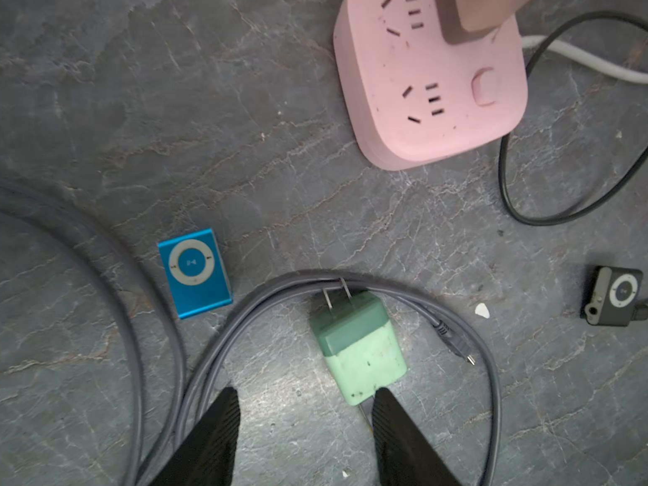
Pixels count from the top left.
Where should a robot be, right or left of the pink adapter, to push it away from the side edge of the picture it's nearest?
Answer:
right
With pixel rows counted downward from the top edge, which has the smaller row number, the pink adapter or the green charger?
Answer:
the pink adapter
